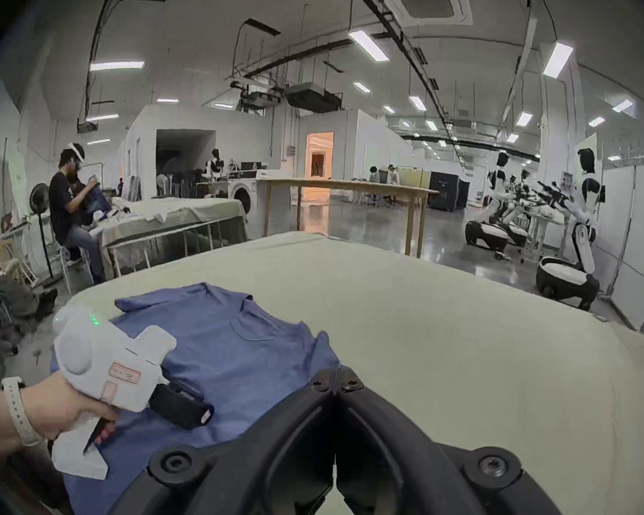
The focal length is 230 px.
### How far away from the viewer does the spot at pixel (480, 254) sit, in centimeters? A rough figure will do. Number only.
273

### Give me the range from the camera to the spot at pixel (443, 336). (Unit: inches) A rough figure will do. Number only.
17

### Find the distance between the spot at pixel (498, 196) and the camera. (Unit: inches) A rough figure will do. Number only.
104

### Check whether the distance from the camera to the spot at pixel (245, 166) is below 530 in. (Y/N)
Y

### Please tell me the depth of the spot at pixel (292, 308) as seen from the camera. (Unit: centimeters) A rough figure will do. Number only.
53

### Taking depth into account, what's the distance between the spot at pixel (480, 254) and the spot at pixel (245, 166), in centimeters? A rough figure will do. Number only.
681

